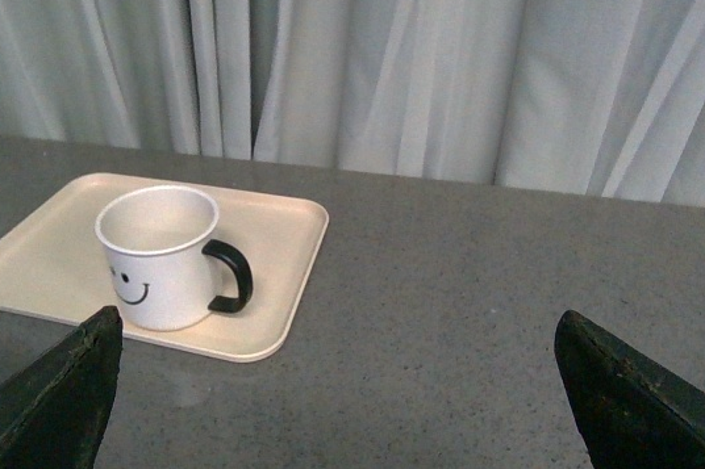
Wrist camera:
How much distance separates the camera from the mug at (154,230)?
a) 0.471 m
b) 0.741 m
a
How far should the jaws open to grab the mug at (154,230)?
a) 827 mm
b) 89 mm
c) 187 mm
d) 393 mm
b
